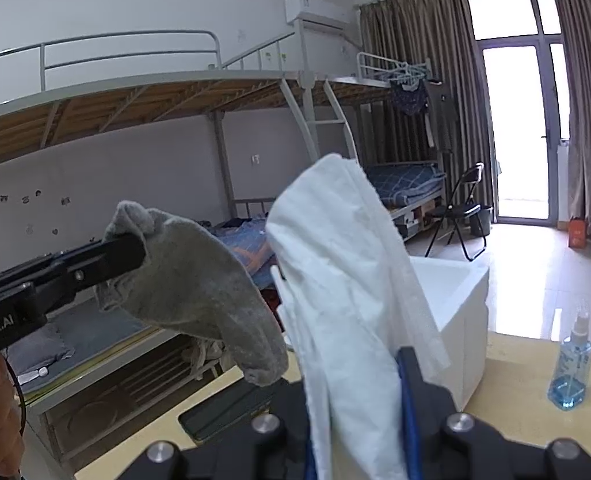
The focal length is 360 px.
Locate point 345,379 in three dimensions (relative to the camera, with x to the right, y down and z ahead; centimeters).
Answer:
(1.2, 3.6, 8.7)

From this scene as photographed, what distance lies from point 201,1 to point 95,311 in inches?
94.95

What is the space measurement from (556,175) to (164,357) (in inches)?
143.77

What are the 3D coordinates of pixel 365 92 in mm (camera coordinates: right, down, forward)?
(543, -1247, 2742)

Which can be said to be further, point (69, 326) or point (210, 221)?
point (210, 221)

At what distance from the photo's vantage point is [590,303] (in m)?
1.526

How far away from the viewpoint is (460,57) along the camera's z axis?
9.685ft

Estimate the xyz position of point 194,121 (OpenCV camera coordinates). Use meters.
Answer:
(-0.782, -0.880, 2.476)

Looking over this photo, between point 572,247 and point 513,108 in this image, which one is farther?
point 513,108

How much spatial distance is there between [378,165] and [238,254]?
2674 mm

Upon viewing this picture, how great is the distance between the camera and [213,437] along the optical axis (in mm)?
380

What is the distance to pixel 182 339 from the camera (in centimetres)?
180.5

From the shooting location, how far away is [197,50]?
1416 mm

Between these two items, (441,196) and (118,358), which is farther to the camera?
(441,196)

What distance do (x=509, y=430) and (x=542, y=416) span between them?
46 millimetres

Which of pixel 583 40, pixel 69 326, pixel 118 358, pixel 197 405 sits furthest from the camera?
pixel 583 40

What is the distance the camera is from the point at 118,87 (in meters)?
1.189

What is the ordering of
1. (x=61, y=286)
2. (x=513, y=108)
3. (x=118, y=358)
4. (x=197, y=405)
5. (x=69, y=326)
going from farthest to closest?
(x=513, y=108)
(x=69, y=326)
(x=118, y=358)
(x=197, y=405)
(x=61, y=286)

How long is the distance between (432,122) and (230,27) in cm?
203.2

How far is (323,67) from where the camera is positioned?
3356 millimetres

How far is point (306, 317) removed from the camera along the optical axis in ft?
0.329

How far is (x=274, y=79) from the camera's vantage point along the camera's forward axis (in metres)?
1.779

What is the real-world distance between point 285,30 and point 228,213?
185.1cm
